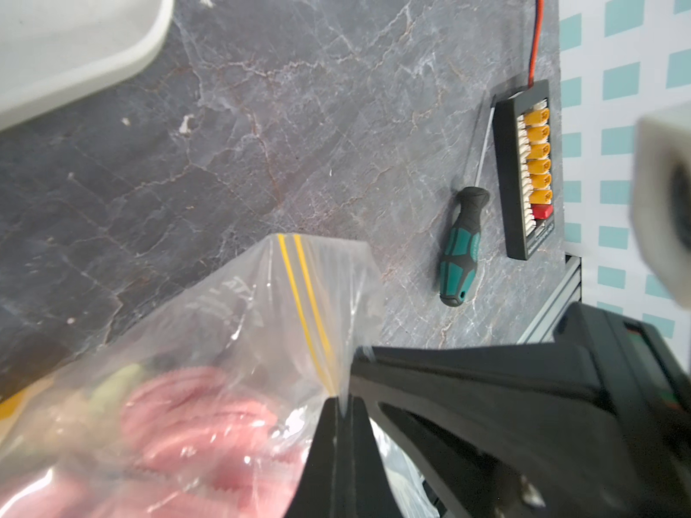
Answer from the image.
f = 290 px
### Length of the connector board at <522, 114> (longest side), in centimeters?
14.1

